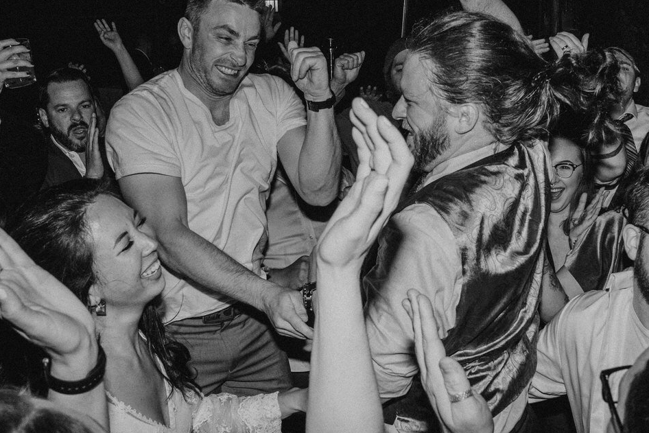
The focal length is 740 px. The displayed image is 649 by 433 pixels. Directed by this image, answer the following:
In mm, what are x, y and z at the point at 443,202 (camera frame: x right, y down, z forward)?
(316, -37, 1924)

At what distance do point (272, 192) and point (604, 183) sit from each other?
5.31ft

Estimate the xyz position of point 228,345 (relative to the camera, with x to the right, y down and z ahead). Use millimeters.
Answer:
(-390, 533, 3072)

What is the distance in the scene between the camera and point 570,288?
2864 mm

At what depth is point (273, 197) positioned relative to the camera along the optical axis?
3.80 meters

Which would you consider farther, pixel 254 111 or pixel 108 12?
pixel 108 12

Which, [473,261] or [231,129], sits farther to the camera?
[231,129]

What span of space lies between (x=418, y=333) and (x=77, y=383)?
685 millimetres

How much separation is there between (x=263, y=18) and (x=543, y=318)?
1780mm

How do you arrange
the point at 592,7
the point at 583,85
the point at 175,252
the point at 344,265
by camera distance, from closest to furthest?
the point at 344,265 → the point at 583,85 → the point at 175,252 → the point at 592,7

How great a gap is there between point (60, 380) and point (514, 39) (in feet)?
4.94

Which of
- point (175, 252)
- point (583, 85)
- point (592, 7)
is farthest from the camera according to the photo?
point (592, 7)

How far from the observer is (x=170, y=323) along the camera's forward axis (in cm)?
303

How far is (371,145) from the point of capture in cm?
118

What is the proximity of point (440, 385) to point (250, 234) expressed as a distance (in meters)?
2.00

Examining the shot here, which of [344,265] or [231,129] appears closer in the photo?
[344,265]

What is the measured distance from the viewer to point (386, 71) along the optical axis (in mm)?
4026

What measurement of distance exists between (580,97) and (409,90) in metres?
0.61

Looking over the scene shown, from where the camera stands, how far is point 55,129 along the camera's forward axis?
14.4 ft

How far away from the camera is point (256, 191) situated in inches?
126

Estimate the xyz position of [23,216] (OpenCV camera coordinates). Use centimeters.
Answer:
(-82, 0, 213)

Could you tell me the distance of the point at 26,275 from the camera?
1446 millimetres

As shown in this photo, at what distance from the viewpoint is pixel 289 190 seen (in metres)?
3.83
